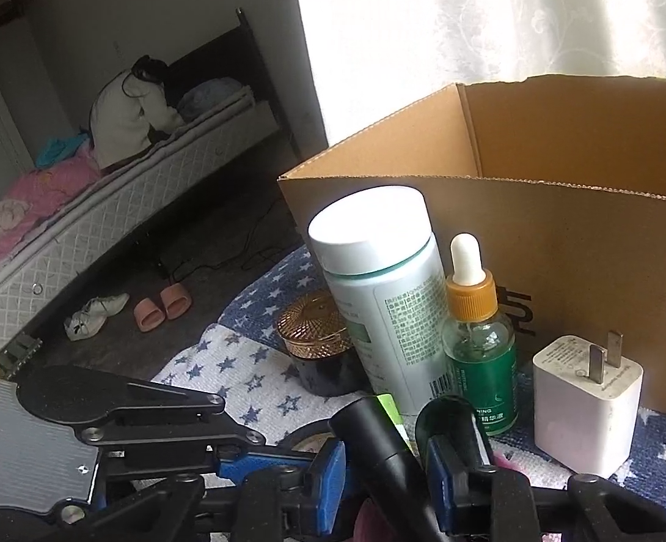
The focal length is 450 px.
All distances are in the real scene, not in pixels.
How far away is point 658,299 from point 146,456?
18.5cm

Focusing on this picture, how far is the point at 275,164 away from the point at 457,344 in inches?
91.88

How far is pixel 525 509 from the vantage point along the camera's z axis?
0.07 metres

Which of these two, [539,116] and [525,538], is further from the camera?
[539,116]

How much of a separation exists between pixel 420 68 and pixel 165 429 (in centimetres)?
58.1

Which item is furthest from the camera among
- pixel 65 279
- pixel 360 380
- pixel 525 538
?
pixel 65 279

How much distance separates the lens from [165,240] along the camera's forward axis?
2.03m

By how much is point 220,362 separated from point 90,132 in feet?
6.97

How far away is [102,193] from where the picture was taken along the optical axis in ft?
5.49

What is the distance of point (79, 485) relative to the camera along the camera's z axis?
0.337 feet

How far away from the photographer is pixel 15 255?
145.3cm

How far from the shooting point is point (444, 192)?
6.89 inches

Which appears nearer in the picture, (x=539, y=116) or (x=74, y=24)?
(x=539, y=116)

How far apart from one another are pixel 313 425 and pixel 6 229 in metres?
2.20

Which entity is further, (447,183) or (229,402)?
(229,402)

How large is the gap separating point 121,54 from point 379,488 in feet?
10.87

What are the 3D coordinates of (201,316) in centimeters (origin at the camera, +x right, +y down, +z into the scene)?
(-44.1, 14.2, 148.3)

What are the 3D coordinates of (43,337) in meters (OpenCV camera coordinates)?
(-1.218, 0.225, 1.618)

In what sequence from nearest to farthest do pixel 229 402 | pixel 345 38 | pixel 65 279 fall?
pixel 229 402 < pixel 345 38 < pixel 65 279

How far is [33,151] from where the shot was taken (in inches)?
123.47

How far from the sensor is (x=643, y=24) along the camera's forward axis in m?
0.70

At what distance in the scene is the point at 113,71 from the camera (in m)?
2.76

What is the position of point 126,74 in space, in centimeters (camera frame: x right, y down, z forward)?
(-96.6, -93.0, 182.8)
